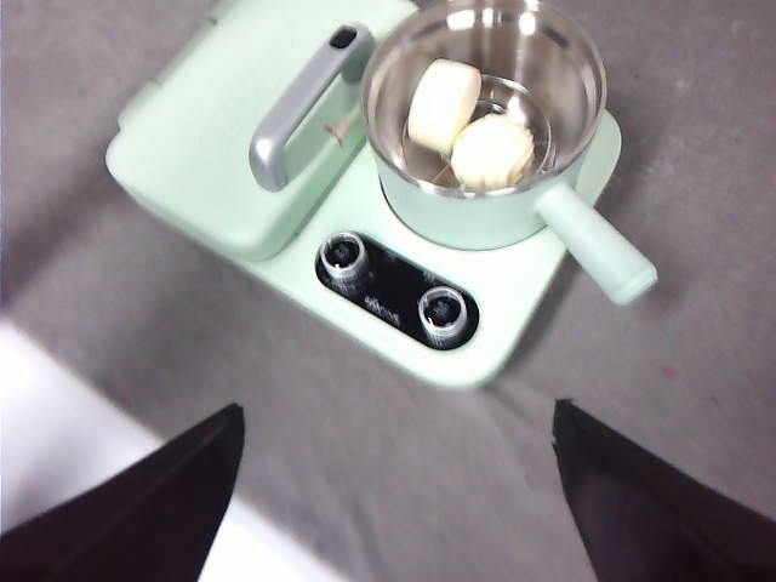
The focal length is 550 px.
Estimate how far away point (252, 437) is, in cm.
43.4
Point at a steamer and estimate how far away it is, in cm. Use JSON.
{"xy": [475, 215], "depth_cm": 35.3}
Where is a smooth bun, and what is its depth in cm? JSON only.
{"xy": [439, 104], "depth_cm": 36.9}
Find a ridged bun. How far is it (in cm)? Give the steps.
Position in the image: (491, 148)
Edges: (452, 150), (532, 150)
Size in the image = 532 - 452 = 80 px
Actual size ≈ 5.3 cm
Depth = focal length × actual size / size in the image = 550 × 5.3 / 80 = 36.4 cm
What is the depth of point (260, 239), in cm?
40.0
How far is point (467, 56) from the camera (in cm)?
38.8
